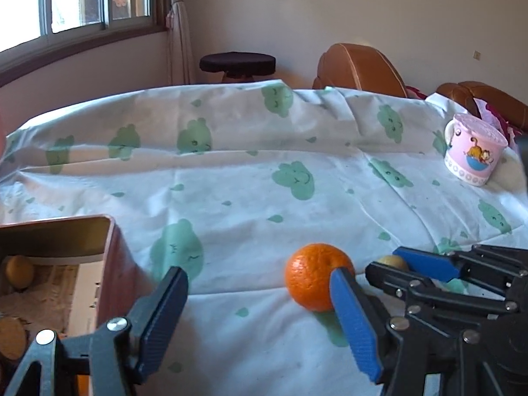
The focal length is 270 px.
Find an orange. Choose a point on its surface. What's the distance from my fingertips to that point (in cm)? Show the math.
Where the fingertips would meet: pixel (257, 273), depth ≈ 13.1 cm
Orange: pixel (312, 264), depth ≈ 15.7 cm
Forward = object depth − fingertip depth = 15.7 − 13.1 = 2.6 cm
Right of the fingertips ≈ 3.3 cm
Down from the fingertips ≈ 0.2 cm
Straight-line distance = √(forward² + right² + down²) = √(2.6² + 3.3² + 0.2²) = 4.2 cm
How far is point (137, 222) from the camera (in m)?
0.217
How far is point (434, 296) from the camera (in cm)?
11.0
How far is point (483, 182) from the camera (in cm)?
29.9
